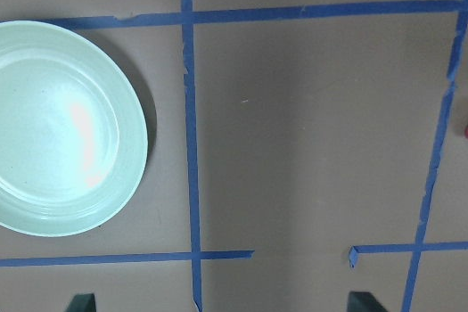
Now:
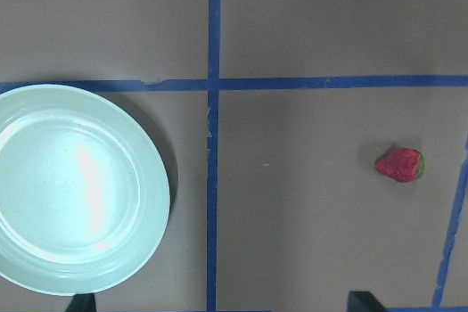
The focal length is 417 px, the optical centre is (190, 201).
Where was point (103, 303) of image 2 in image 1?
[90, 245]
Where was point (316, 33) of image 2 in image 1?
out of view
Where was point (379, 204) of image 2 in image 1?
[359, 139]
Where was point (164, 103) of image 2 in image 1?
[138, 40]
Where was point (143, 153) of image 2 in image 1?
[119, 91]
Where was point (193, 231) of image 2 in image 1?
[175, 171]
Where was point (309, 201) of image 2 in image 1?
[289, 137]
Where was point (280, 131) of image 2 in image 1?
[256, 65]
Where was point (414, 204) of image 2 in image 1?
[394, 138]
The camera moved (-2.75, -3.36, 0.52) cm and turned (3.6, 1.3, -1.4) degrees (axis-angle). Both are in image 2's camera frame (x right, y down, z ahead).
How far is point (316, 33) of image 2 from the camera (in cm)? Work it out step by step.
Same point in image 1: out of view, so can't triangulate
Depth ~ 35.0 cm
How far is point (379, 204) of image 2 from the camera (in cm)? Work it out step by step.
Same point in image 1: (359, 139)
Lens distortion: small
Without the rotation = (359, 139) rotated by (-3.6, -1.3, 1.4) degrees = (348, 170)
Parallax in y = 170 - 204 = -34 px
Pixels from centre = 170 - 201 = -31 px
Depth = (focal length * move down - pixels from centre * move ahead) / parallax = (417 * (-3.36) - (-31) * 0.52) / (-34) = (-1401.12 - (-16.12)) / (-34) = -1385 / (-34) = 40.7 cm
